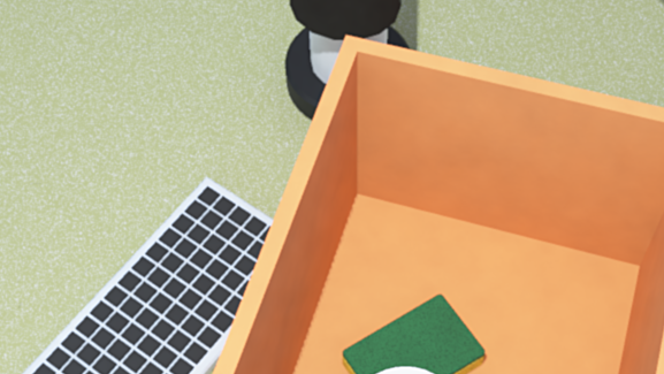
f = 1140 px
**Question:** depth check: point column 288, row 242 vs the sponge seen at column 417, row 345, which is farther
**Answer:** I'd go with the sponge seen at column 417, row 345.

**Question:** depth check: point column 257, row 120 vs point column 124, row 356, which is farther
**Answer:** I'd go with point column 257, row 120.

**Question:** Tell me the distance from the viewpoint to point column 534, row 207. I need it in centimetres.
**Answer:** It's 103.5 centimeters away.

